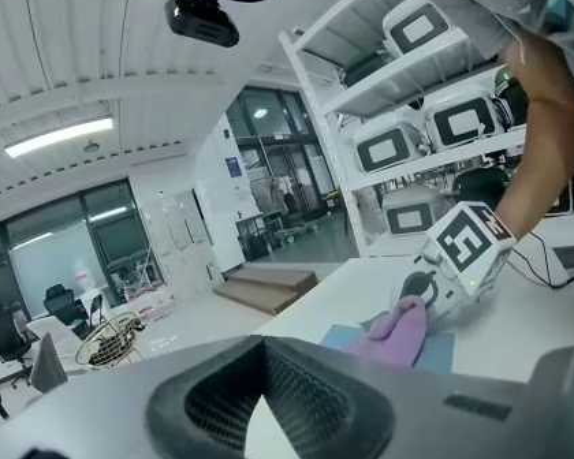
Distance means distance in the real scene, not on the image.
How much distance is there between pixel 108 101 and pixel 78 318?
123.70 inches

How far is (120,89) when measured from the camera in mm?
1434

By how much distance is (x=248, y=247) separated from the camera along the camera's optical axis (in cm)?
388.7

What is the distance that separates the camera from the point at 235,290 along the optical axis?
2837 millimetres

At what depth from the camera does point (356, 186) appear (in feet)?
3.392

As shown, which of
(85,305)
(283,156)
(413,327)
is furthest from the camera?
(283,156)

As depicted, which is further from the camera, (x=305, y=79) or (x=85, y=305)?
(x=85, y=305)

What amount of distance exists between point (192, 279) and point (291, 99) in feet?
20.031

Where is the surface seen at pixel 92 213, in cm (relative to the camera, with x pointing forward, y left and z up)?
(269.1, 338.4, 32.5)

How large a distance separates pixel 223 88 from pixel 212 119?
62.3 centimetres

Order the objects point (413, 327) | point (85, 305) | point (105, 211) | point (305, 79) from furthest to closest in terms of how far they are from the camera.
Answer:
point (105, 211)
point (85, 305)
point (305, 79)
point (413, 327)

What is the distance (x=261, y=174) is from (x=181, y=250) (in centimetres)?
278.0

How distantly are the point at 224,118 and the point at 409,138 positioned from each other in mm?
4569

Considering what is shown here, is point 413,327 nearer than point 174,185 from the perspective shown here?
Yes

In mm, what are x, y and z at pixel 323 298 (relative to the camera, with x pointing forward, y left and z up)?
(528, -98, -182)

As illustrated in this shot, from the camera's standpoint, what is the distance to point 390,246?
1029 millimetres

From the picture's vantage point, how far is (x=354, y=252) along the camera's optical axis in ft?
8.006

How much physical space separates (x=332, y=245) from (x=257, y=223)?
1.916 meters

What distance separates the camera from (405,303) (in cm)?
25.7

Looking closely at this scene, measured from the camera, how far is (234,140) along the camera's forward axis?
174.68 inches

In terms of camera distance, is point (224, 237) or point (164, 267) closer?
point (164, 267)

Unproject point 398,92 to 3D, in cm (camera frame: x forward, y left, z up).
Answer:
(100.3, -64.6, 77.9)

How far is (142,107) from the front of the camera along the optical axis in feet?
6.865
